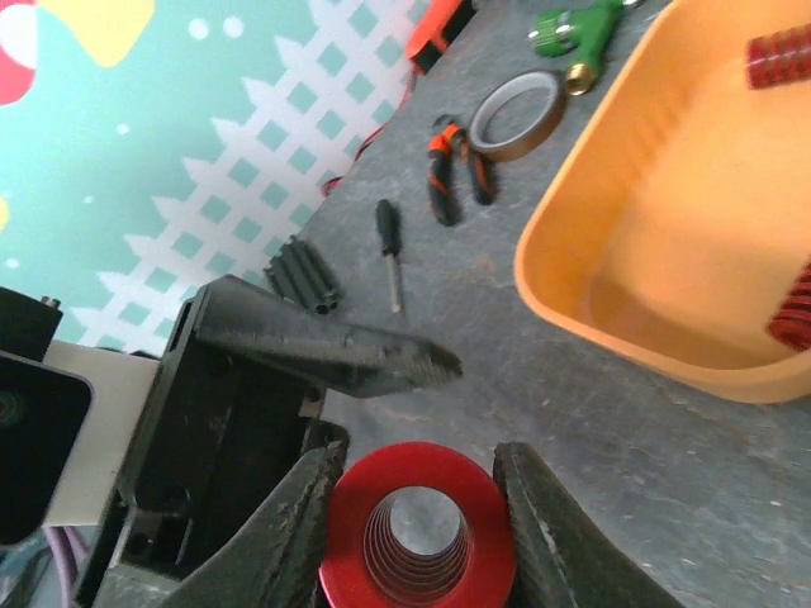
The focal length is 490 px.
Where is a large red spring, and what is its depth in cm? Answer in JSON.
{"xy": [778, 57], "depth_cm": 27.4}
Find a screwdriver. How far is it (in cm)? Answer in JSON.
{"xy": [387, 215], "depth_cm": 49.3}
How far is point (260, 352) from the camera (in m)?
0.141
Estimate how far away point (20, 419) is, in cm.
12.6
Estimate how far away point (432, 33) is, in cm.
58.2
